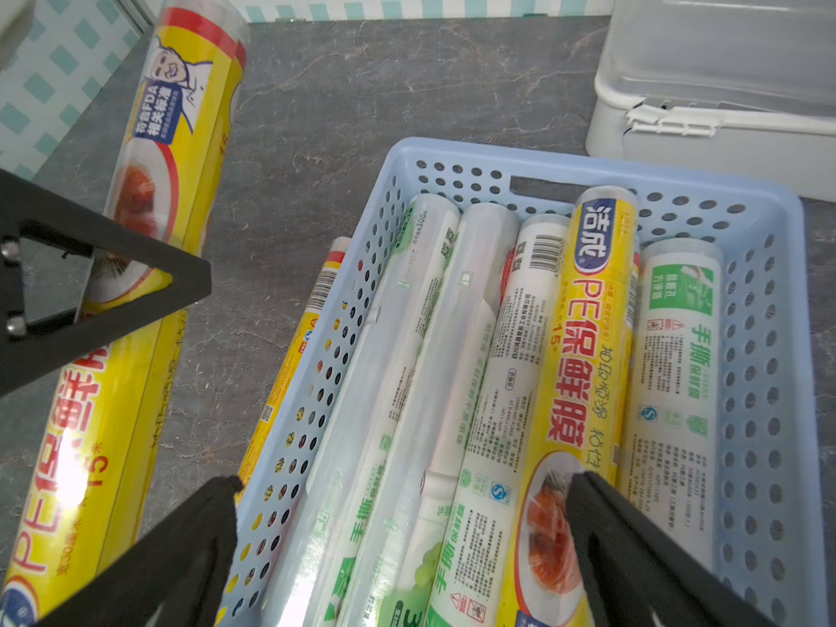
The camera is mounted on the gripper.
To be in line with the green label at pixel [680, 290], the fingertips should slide 7.1 inches right.
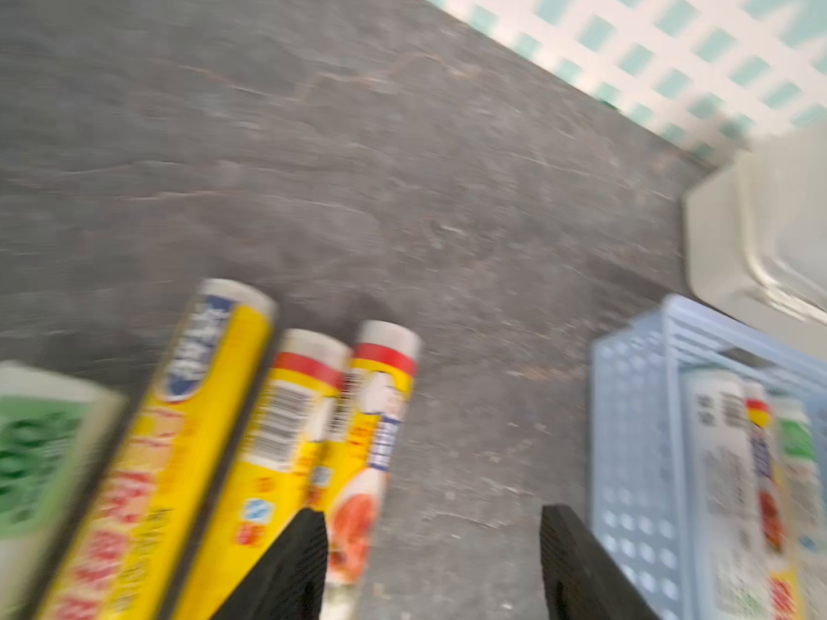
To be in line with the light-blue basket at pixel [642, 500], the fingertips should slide 5.6 inches right.
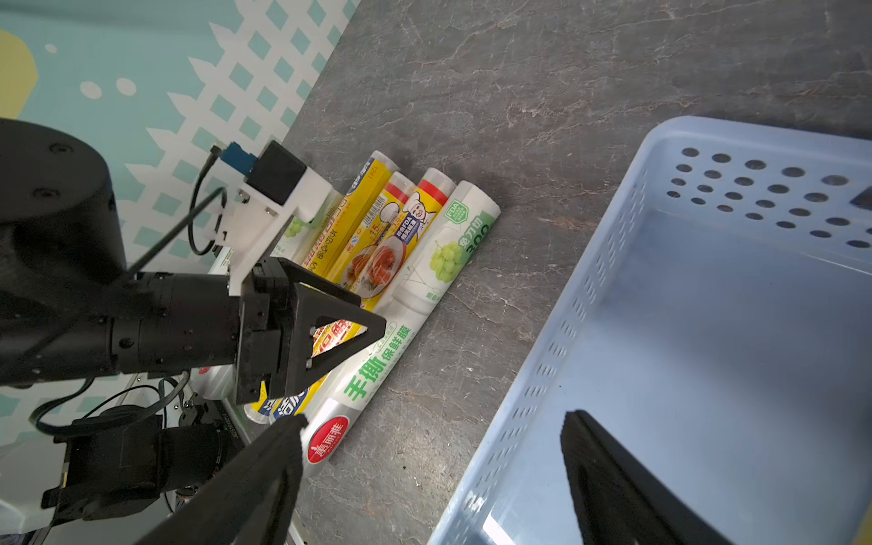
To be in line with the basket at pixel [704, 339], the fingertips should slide 7.4 inches right.
